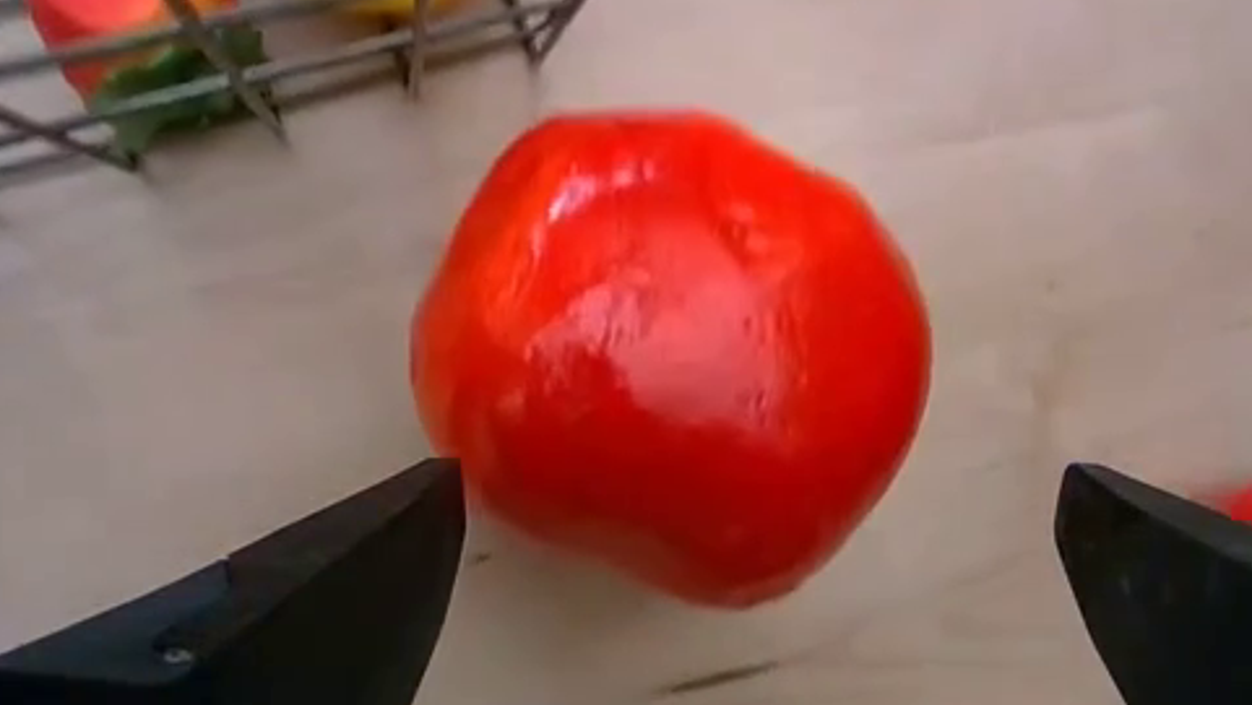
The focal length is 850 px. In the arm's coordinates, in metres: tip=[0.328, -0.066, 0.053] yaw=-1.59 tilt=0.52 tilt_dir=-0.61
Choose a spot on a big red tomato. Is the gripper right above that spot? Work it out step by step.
Big red tomato: at (675, 357)
Going straight down, the gripper lands at: (720, 496)
Gap right in the image ~ -0.007 m
Gap up in the image ~ 0.019 m
Image right, in the arm's axes = (cos(yaw), sin(yaw)) = (cos(-1.59), sin(-1.59)) = (-0.019, -1.000)
Image up, in the arm's axes = (-sin(yaw), cos(yaw)) = (1.000, -0.019)
Move = gap right * image right + gap up * image up = -0.007 * (-0.019, -1.000) + 0.019 * (1.000, -0.019) = (0.019, 0.007) m
New position = tip + move = (0.328, -0.066) + (0.019, 0.007) = (0.347, -0.059) m
Distance to move = sqrt(0.019**2 + 0.007**2) = 0.02025 m
Lined up (within 0.02 m)? 0.02025 >= 0.02, so no
